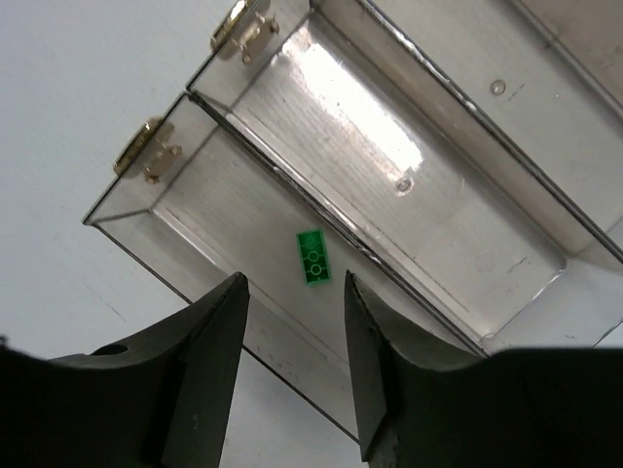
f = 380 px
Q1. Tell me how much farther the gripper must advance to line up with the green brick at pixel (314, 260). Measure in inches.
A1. Something like 2.2 in.

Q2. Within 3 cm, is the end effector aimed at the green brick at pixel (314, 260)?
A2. no

